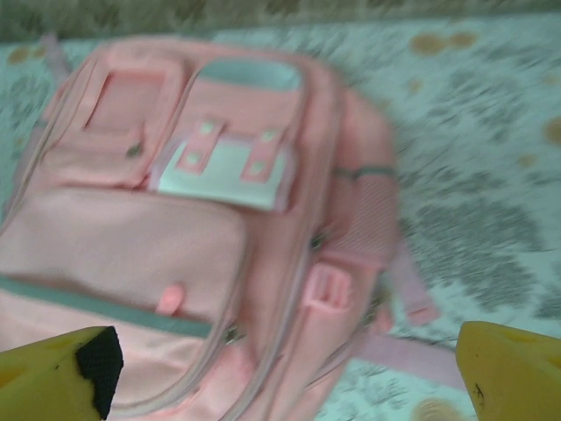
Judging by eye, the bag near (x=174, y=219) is 26 cm from the camera.
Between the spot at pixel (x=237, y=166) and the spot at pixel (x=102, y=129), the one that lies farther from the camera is the spot at pixel (x=102, y=129).
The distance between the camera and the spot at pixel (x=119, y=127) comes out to 33 cm.
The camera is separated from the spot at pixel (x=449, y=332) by 29 cm.
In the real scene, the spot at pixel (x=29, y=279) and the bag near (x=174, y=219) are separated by 12 cm, point to point.
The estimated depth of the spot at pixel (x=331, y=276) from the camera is 26 cm.
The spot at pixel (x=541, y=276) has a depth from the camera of 29 cm.
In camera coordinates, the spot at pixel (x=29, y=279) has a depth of 25 cm.
